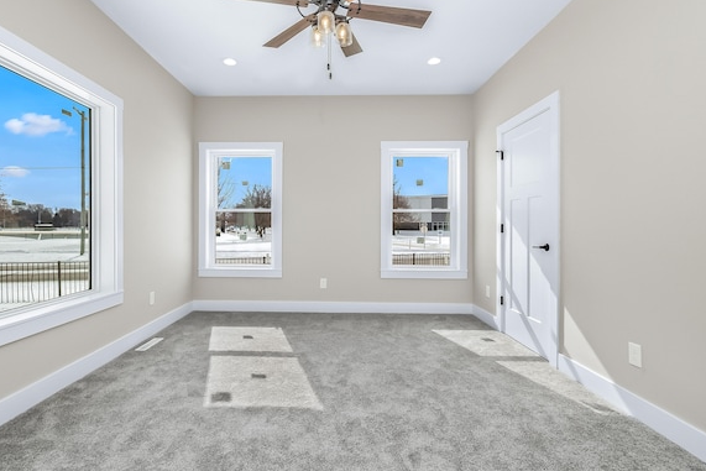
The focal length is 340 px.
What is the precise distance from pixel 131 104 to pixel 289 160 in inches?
71.2

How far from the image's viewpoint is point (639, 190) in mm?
2069

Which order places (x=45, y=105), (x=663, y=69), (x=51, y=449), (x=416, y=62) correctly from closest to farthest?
1. (x=51, y=449)
2. (x=663, y=69)
3. (x=45, y=105)
4. (x=416, y=62)

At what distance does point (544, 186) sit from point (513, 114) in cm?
91

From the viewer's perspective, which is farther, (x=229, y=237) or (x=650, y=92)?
(x=229, y=237)

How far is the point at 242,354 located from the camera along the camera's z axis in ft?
9.58

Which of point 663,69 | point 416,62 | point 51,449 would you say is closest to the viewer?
point 51,449

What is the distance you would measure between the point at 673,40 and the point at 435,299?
3212 millimetres

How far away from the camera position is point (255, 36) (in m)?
3.03

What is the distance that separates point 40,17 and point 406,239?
153 inches

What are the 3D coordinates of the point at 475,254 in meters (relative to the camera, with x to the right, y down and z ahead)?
(1.53, 0.24, 4.37)

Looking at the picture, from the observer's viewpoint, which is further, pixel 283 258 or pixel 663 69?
pixel 283 258

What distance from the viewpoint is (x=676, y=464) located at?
164 centimetres

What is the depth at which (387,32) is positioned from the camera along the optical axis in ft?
9.85

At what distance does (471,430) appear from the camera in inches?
73.4

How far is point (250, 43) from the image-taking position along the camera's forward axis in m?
3.15

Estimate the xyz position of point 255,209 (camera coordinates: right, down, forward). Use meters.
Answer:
(-1.29, -0.34, 4.49)

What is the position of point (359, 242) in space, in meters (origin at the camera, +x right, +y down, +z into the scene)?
(0.07, 0.10, 4.42)

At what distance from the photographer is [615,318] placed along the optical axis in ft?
7.33

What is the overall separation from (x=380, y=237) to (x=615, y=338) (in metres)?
2.63

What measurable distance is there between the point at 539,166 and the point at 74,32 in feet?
12.3

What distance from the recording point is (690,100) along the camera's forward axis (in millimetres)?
1790

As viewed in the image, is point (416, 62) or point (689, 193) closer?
point (689, 193)
